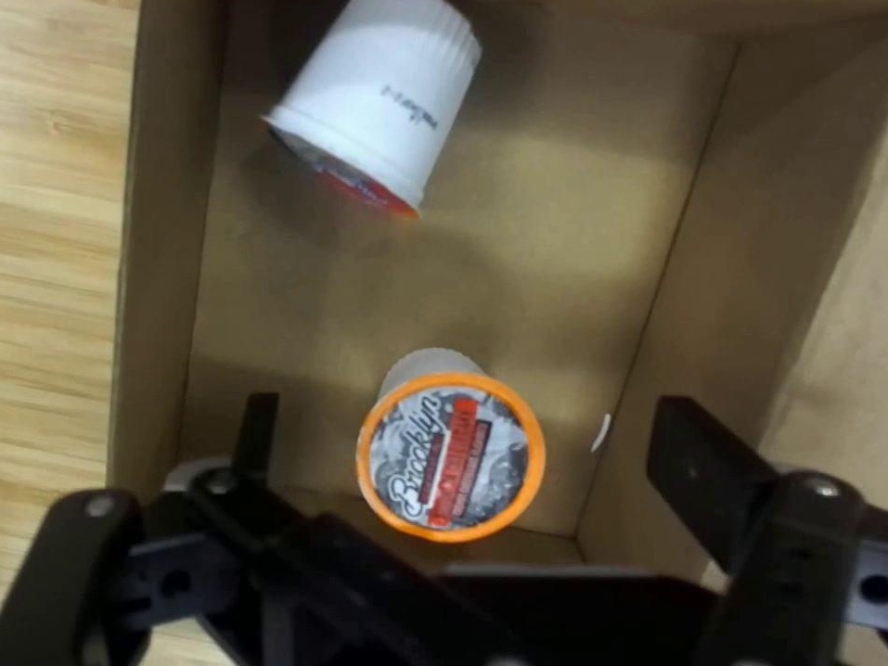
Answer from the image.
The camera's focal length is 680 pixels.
1. Which side edge of the frame is the box near x=671, y=242 closest to: left or right?
1. right
2. left
1
2. Suppose the wrist-camera picture is spun 180 degrees. Of the orange-lid can near x=452, y=444 or the white can near x=362, y=117, which ends up closer to the image's bottom?
1. the white can
2. the orange-lid can
1
3. If the gripper ignored the item closer to the image's top edge, which of the orange-lid can near x=452, y=444 or the white can near x=362, y=117 would it pick?
1. the orange-lid can
2. the white can
1
